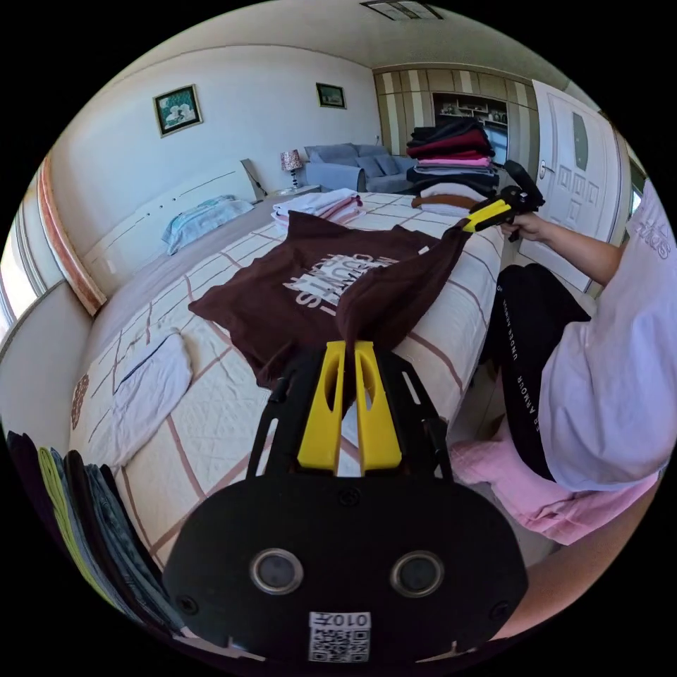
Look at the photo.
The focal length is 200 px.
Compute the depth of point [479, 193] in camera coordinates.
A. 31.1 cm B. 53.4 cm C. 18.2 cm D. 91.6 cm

B

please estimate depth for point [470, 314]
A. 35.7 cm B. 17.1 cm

A

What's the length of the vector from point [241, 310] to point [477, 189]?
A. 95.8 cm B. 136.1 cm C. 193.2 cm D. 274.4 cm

A

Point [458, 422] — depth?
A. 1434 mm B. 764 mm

B

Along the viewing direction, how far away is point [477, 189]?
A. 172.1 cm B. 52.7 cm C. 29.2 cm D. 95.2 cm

B

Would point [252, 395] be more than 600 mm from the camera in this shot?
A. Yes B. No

B

